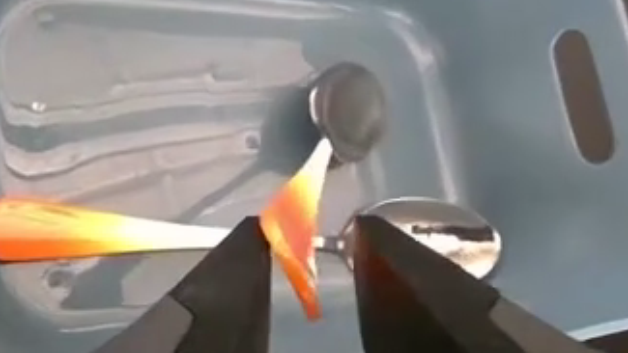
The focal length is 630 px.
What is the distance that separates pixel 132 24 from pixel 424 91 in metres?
0.119

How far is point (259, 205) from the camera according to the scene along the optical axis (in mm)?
215

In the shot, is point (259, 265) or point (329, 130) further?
point (329, 130)

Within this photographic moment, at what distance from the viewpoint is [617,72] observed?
205 millimetres

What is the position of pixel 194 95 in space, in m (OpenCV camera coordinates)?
(-0.041, -0.028, 0.211)

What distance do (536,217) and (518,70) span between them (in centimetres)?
5.3

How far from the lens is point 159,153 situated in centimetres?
20.2

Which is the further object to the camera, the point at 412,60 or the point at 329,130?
the point at 412,60

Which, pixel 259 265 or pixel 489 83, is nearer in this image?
pixel 259 265

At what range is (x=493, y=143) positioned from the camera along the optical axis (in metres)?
0.243

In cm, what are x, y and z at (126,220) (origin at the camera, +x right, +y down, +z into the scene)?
(-5.8, 1.4, 18.9)

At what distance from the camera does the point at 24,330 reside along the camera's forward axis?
0.560 feet

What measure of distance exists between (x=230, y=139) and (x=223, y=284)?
0.466 feet

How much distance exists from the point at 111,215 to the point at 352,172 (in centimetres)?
9.1

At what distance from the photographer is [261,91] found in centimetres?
22.4

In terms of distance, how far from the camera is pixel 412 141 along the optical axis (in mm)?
251

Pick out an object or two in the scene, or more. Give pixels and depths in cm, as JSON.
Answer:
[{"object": "light blue bin", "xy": [594, 242], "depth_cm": 21.1}]

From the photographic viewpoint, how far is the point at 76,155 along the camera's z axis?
0.188 metres
